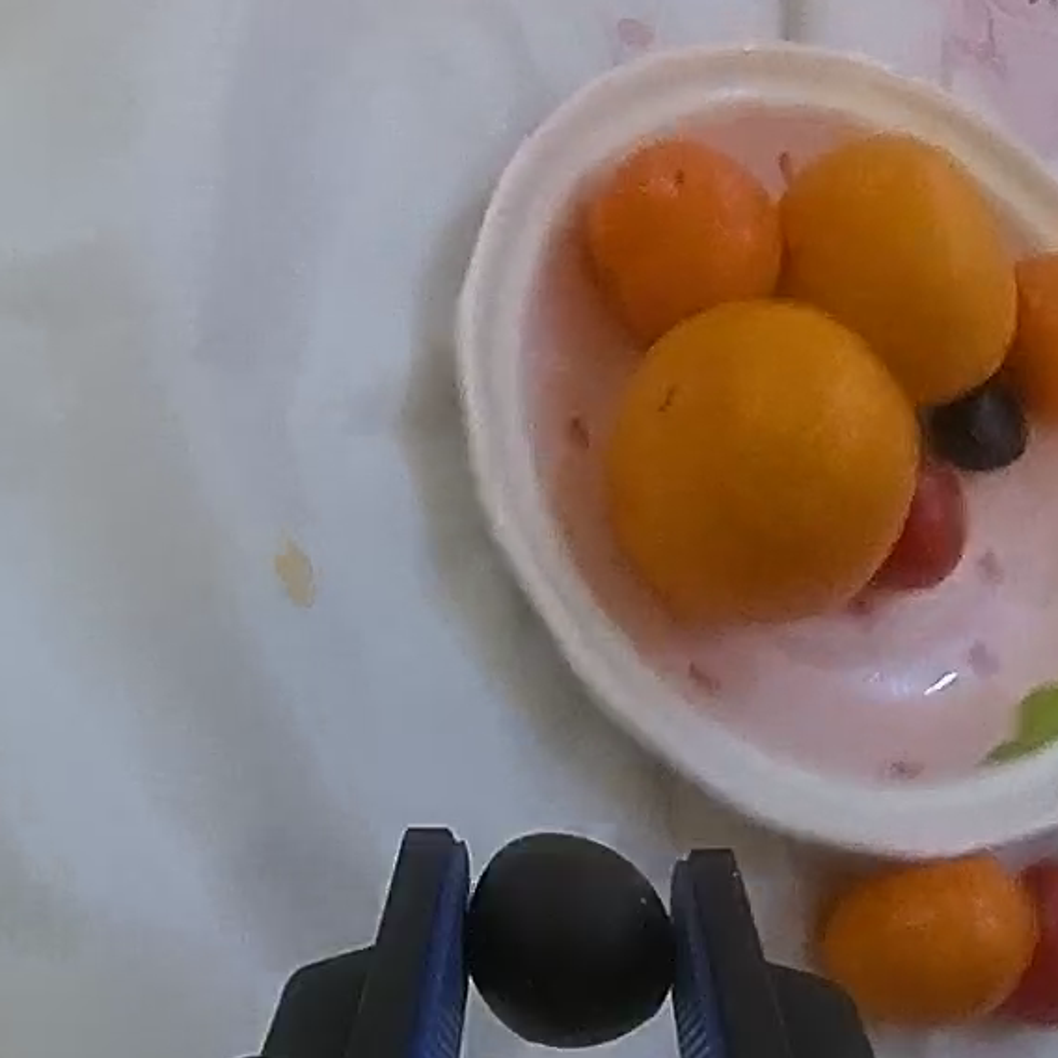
If a hook dragged the orange seen at x=759, y=447 horizontally until it lined up with the picture's centre, would it move left or right? left
Rotating the image by a full turn, which half holds the orange seen at x=759, y=447, left or right? right
